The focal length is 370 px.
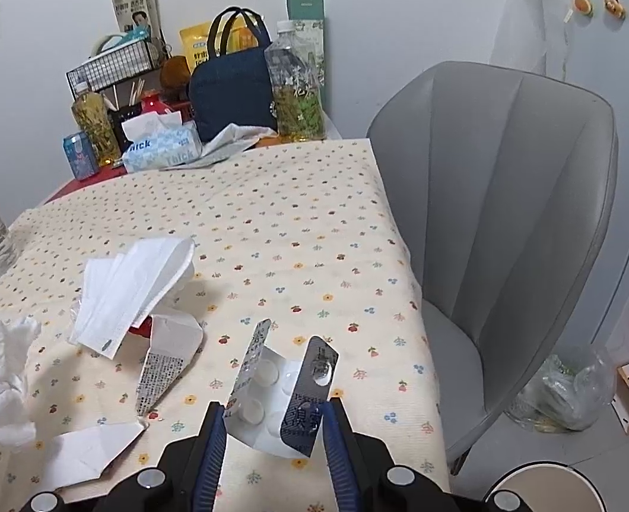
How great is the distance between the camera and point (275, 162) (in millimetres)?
551

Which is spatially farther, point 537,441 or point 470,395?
point 537,441

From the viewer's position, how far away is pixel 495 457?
79.7cm

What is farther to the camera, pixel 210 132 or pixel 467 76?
pixel 210 132

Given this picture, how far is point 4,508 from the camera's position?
12.3 cm

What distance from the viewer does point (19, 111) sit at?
0.882 metres

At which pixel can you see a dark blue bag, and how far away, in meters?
[232,86], 0.653 meters

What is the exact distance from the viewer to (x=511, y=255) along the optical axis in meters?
0.507

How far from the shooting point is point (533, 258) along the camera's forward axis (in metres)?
0.449

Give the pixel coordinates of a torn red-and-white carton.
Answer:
(167,359)

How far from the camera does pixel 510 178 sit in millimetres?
508

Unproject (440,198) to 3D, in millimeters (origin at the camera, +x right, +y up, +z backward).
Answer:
(229, 109, -631)

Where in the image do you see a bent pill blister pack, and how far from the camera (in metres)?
[276,401], 0.140 metres

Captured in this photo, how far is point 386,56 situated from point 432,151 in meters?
0.496

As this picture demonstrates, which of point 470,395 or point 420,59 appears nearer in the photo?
point 470,395

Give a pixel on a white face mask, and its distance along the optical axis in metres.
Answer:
(136,287), 0.214 metres

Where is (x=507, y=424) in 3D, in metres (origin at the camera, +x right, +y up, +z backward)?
(0.582, -0.457, -0.875)

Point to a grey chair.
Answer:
(510,216)

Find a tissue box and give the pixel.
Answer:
[159, 149]

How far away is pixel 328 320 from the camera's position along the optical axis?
0.828ft

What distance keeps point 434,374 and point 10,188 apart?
4.942 feet

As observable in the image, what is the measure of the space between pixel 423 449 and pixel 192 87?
73.9 cm

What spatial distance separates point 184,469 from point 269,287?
0.723ft
